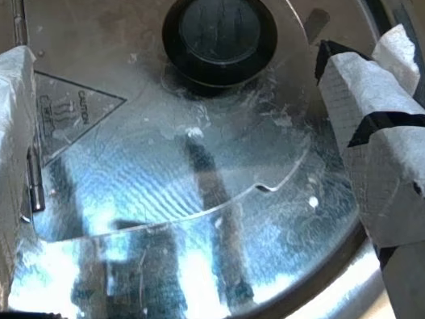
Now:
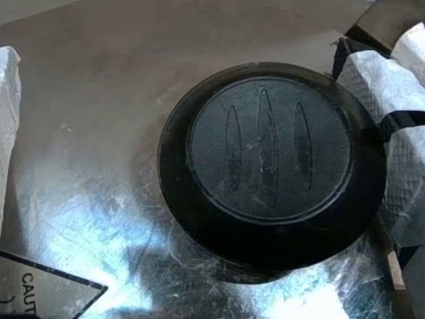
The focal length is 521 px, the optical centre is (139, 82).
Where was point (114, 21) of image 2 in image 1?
out of view
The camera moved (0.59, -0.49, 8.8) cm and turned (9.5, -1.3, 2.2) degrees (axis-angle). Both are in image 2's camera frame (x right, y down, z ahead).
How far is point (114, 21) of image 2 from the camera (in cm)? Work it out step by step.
Match in image 1: out of view, so can't triangulate
Estimated depth ≈ 15.7 cm
